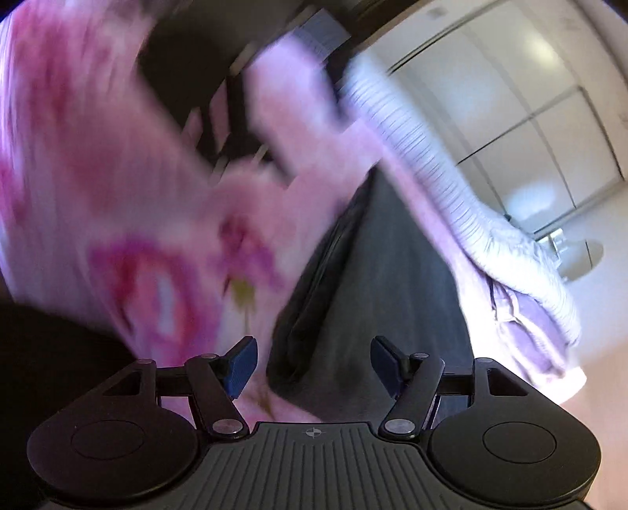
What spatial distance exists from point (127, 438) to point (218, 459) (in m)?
0.021

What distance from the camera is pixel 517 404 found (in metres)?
0.055

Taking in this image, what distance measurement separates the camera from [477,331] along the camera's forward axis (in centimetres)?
54.9

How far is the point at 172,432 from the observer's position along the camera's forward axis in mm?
52

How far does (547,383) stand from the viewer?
2.486ft

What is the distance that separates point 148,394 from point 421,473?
0.068 meters

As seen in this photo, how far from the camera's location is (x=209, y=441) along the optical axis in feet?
0.179

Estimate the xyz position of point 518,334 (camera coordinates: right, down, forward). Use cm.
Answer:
(70.9, 18.2, 78.5)

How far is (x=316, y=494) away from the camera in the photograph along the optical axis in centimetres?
4.0

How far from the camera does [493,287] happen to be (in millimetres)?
809

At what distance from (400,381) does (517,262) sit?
0.900 m

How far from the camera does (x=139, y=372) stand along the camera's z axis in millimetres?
77

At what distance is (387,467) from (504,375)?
55 mm

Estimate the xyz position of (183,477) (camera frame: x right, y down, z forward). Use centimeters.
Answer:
(-2.3, 3.6, 4.1)

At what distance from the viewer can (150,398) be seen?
6.4cm

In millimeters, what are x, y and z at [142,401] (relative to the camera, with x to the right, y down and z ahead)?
(-41, 30, 60)

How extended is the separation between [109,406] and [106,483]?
26 mm
